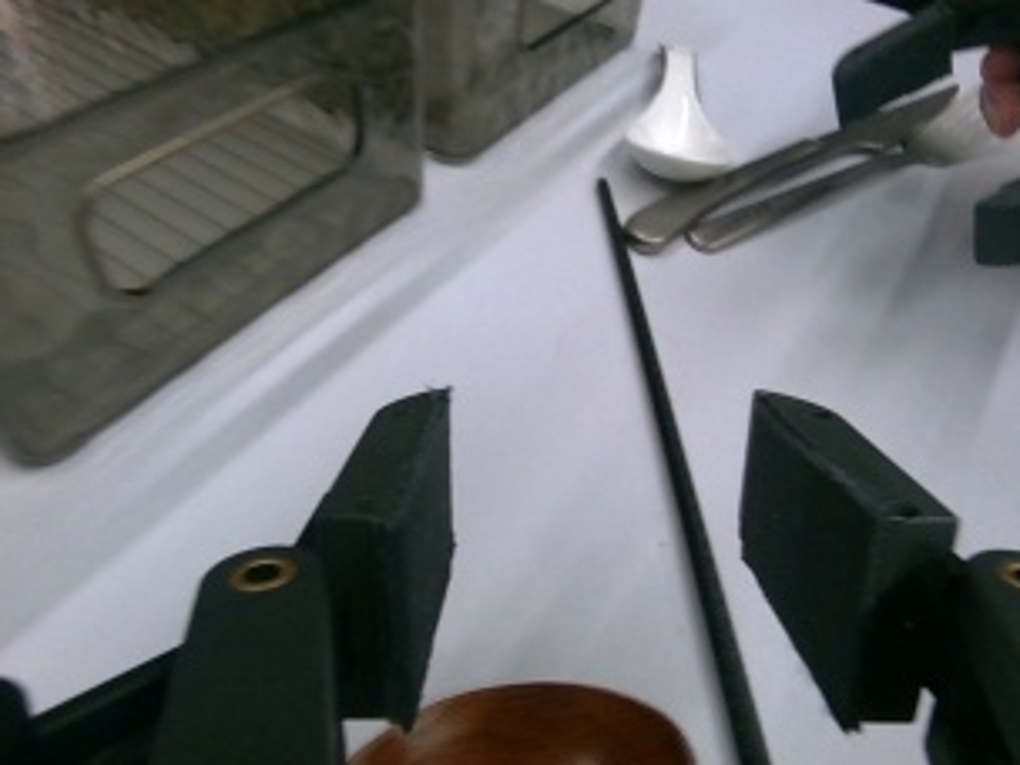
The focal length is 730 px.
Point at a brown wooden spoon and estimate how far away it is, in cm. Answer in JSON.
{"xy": [521, 746], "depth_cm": 13.6}
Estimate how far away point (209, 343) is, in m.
0.200
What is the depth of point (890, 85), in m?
0.238
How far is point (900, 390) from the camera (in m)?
0.223
